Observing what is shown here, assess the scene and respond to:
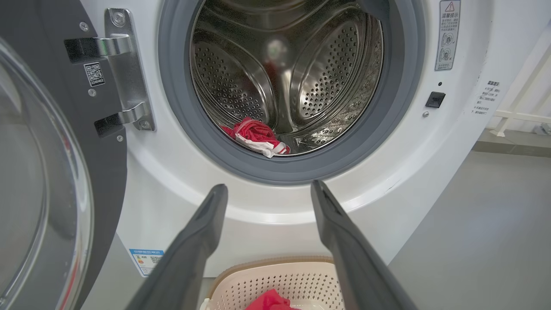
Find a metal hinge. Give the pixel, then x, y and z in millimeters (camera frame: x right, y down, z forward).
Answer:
(125, 69), at (-160, -87, 216)

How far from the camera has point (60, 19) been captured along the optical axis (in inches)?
5.65

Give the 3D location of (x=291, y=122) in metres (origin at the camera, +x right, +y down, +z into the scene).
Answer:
(0.044, -0.082, 0.604)

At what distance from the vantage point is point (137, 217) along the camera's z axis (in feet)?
1.098

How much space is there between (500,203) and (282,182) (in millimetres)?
978

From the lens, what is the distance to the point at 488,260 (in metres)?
0.564

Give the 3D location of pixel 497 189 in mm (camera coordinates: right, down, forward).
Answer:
(946, 163, 856)

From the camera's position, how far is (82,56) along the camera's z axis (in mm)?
172

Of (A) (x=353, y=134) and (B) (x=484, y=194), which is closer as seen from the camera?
(A) (x=353, y=134)

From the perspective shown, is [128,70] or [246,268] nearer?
[128,70]

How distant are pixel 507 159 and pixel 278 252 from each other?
1.422 metres

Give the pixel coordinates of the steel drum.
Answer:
(310, 69)

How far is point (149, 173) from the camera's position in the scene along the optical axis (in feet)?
0.943

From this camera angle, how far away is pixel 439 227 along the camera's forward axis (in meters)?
0.659

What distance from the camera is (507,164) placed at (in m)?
1.041

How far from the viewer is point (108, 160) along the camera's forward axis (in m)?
0.212

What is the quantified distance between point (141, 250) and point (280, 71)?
49.8cm

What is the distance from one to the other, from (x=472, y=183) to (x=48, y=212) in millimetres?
1255

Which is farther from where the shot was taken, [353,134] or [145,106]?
[353,134]
